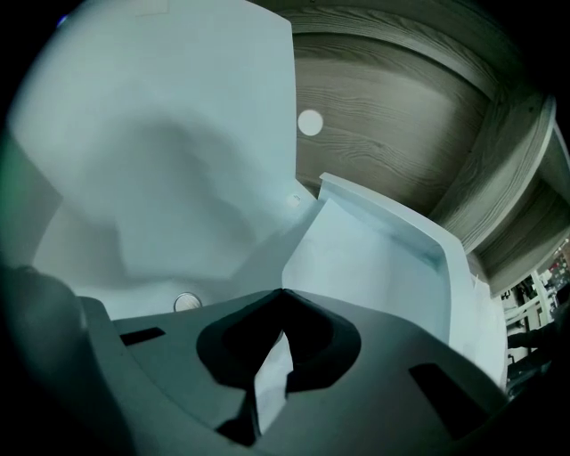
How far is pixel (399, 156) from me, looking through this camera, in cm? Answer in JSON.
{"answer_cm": 17.9}

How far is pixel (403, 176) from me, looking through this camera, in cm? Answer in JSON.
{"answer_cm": 19.6}

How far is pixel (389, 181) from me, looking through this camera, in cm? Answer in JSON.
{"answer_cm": 21.6}

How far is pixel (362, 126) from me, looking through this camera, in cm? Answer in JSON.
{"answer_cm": 18.2}

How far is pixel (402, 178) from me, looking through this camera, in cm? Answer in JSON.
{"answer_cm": 19.9}

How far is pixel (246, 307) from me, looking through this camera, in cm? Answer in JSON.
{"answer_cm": 7.6}

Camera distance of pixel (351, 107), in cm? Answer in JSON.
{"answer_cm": 16.8}

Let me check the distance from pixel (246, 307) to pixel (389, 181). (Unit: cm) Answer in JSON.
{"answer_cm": 30.1}

